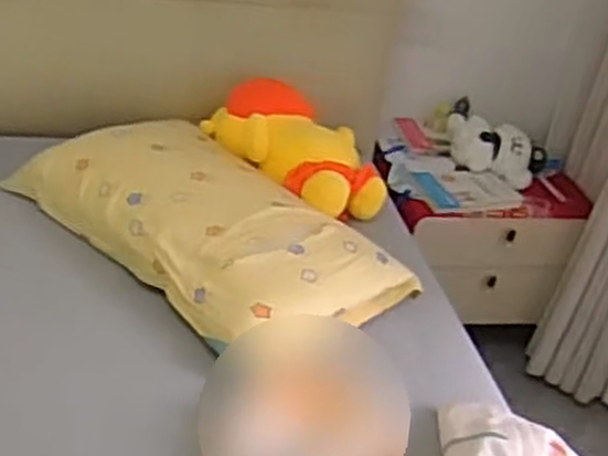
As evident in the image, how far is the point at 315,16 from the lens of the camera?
6.535 feet

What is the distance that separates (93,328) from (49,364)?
0.329ft

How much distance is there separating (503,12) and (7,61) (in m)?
1.25

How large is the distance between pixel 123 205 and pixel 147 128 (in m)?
0.35

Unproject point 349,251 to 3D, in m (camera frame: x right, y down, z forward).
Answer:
(0.075, 0.044, 1.551)

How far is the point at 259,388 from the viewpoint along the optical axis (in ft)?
4.02

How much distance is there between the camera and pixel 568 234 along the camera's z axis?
209.5 centimetres

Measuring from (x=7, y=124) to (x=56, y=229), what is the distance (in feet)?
1.44

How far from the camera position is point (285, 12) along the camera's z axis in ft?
6.51

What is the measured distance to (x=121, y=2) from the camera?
6.256 feet

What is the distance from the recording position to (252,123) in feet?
5.67

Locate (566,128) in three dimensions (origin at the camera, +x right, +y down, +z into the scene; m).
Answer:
(0.635, -0.239, 2.241)

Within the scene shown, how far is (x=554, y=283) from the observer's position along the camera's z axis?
7.101ft

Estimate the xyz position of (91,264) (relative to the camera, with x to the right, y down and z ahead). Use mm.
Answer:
(-391, 67, 1533)

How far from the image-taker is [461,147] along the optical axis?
2.13 meters

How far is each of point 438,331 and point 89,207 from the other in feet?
2.20

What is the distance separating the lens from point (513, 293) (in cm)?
217.5
